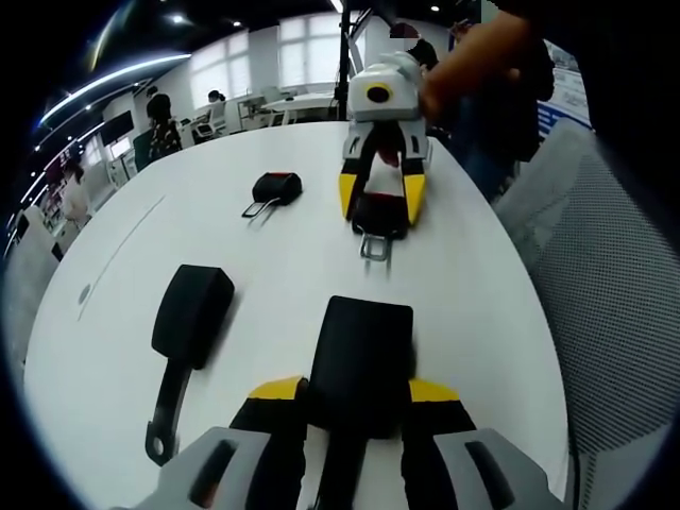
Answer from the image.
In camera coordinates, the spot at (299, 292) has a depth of 16.5 cm.
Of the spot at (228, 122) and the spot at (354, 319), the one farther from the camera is the spot at (228, 122).
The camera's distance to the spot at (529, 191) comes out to 20.4 cm.
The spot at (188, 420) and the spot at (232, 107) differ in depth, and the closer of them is the spot at (188, 420).
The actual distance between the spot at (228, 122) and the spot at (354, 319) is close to 493.3 cm.
